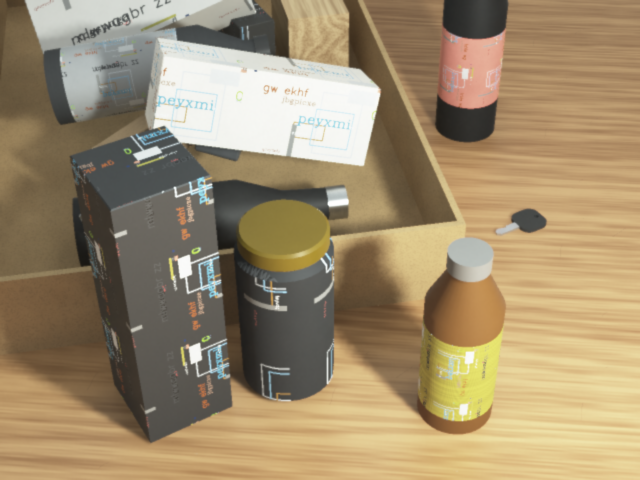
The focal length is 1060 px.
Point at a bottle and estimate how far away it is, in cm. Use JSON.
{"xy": [461, 341], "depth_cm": 70.5}
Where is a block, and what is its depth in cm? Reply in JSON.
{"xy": [312, 30], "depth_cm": 108.4}
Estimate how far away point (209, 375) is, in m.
0.753
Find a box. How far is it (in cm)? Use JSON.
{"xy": [156, 277], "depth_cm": 67.4}
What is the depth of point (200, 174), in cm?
65.2
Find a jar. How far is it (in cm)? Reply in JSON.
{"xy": [285, 299], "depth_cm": 71.8}
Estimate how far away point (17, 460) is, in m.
0.750
